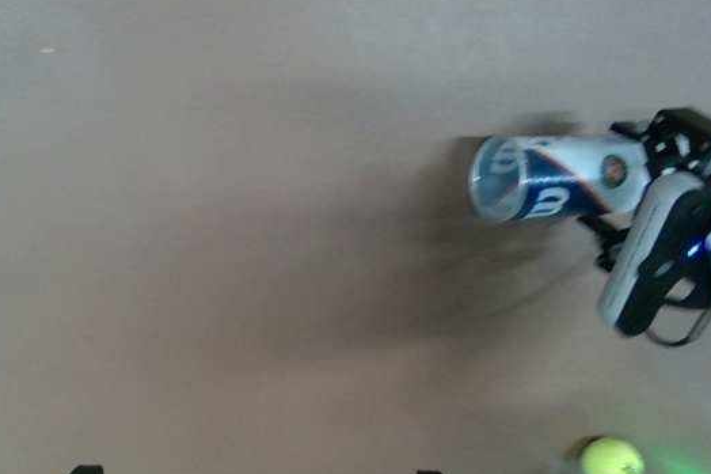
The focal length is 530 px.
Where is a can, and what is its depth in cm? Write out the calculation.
Position in the image: (525, 178)
Opposite edges: (556, 135), (560, 214)
Size in the image = sqrt((560 - 556)^2 + (214 - 135)^2) = 79 px
Physical size: about 6.5 cm
Distance from the camera = focal length * physical size / size in the image = 530 * 6.5 / 79 = 43.6 cm
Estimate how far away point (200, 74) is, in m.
0.410
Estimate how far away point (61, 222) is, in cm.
43.0
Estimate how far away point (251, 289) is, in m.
0.497
